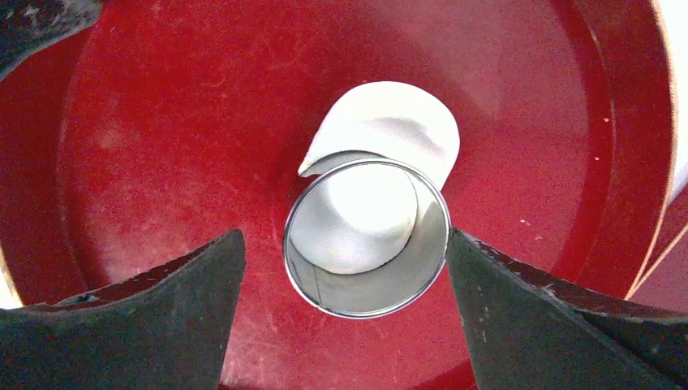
Measure point (559, 363) to point (228, 207), straight line. [mm] A rough figure will do.
140 millimeters or so.
Quick one: depth of point (228, 207) in mm? A rough figure will do.
Roughly 165 millimeters from the viewpoint.
Looking at this photo, what's the depth of point (169, 54) in mm? A rough figure will do.
It's 143 millimeters away.
